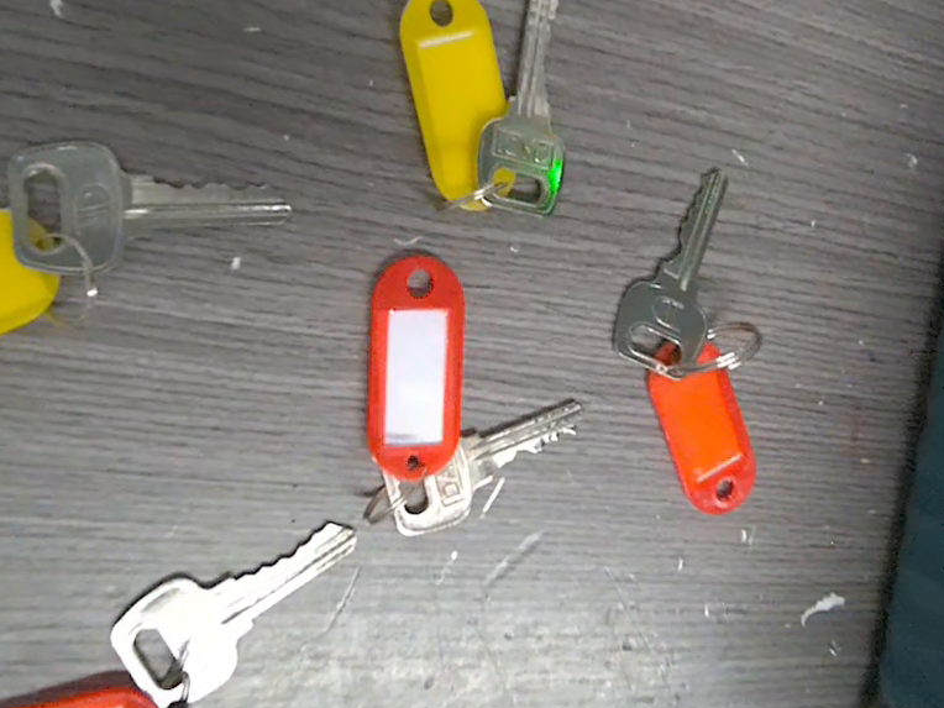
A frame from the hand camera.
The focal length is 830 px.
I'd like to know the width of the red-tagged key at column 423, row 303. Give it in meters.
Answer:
0.022 m
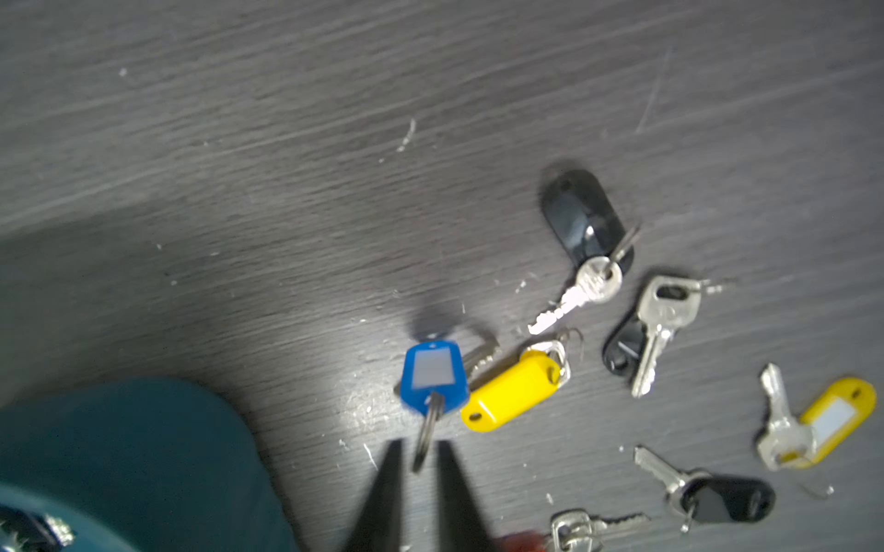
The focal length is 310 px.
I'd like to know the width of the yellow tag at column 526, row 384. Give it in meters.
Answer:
0.019 m
